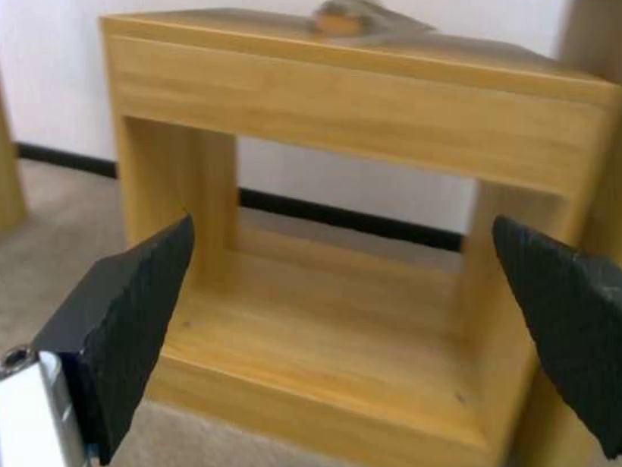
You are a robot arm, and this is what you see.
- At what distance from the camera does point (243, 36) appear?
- The distance between the lens and point (243, 36) is 16.5 inches.
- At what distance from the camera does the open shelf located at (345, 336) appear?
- The distance between the lens and the open shelf located at (345, 336) is 27.2 inches.
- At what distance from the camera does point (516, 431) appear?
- The distance between the lens and point (516, 431) is 24.0 inches.
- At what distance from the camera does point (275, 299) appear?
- The distance between the lens and point (275, 299) is 29.9 inches.
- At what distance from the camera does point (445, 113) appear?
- The distance between the lens and point (445, 113) is 15.5 inches.
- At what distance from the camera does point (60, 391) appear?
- The distance between the lens and point (60, 391) is 2.7 inches.
